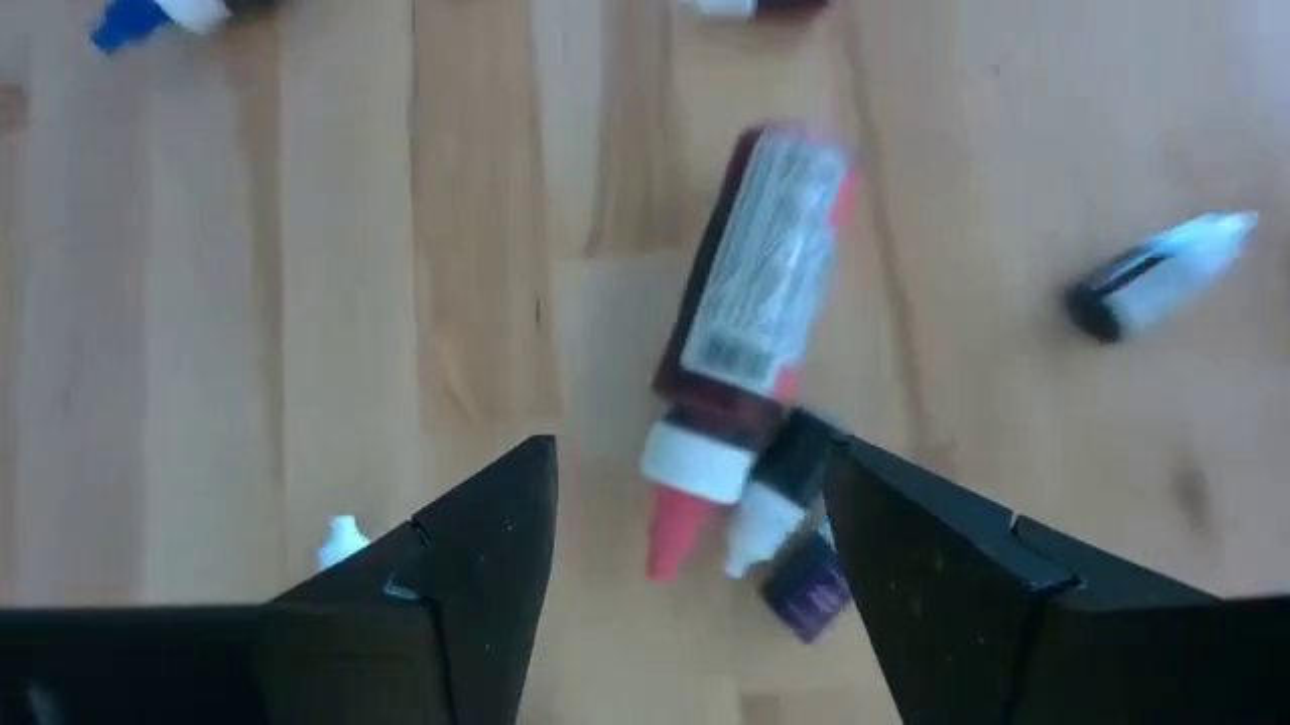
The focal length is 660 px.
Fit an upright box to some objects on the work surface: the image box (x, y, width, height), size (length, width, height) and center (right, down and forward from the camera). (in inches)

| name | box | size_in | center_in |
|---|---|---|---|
| small black white bottle | [1064, 211, 194, 131] | [2.0, 0.7, 0.7] | [5.5, -1.0, 7.0] |
| white plastic nozzle | [1161, 211, 99, 63] | [1.4, 0.5, 0.7] | [6.2, -1.4, 7.0] |

